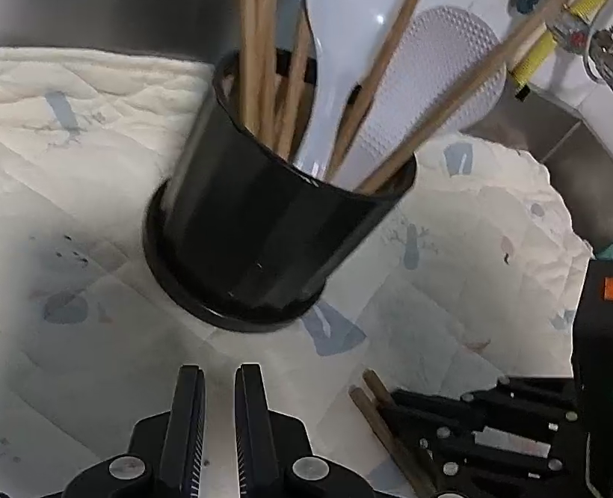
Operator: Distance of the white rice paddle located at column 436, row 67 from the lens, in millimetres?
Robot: About 218 millimetres from the camera.
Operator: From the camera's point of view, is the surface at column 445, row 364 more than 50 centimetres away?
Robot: no
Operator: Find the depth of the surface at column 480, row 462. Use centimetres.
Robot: It's roughly 19.0 centimetres from the lens.
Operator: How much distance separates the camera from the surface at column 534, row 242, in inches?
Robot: The surface at column 534, row 242 sits about 18.4 inches away.
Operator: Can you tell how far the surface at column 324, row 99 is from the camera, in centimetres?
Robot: That's 22.4 centimetres.
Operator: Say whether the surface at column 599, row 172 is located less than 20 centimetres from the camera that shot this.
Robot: no
